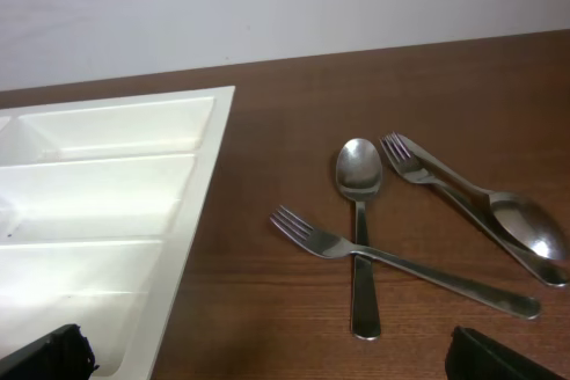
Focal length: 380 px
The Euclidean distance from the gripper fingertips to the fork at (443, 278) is 21.5 centimetres.
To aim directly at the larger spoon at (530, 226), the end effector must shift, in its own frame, down.
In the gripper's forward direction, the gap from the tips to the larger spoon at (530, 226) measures 17.4 centimetres.
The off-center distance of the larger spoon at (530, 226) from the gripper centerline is 19.5 centimetres right.
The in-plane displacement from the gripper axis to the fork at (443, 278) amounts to 12.6 centimetres right and 8.6 centimetres down.
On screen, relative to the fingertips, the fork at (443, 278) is higher.
